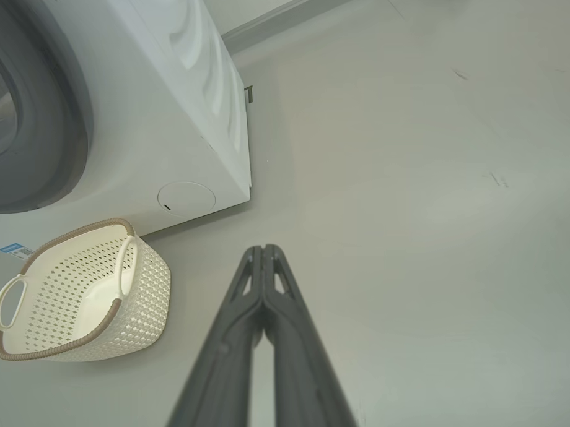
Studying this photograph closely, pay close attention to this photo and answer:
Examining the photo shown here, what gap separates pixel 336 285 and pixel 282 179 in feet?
0.842

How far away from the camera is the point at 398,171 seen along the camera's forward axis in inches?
21.89

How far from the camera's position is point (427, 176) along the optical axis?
0.533 metres

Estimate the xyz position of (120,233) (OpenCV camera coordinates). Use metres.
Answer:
(-0.304, 0.038, 0.549)

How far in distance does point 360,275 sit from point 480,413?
0.210 metres

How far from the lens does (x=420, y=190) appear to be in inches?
20.56

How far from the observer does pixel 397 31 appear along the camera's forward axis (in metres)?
0.775

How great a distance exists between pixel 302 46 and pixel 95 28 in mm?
685

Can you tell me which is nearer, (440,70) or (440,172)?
(440,172)

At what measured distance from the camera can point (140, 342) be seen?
48.4 cm

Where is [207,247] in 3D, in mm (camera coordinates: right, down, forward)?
(-156, 70, 614)

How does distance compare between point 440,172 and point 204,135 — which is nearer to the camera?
point 204,135

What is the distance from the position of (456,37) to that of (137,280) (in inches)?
32.18

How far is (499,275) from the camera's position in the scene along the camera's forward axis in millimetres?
418

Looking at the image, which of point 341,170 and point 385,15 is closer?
point 341,170

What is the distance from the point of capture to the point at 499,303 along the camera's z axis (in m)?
0.400

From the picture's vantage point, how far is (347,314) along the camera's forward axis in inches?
17.90

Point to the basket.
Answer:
(56,348)
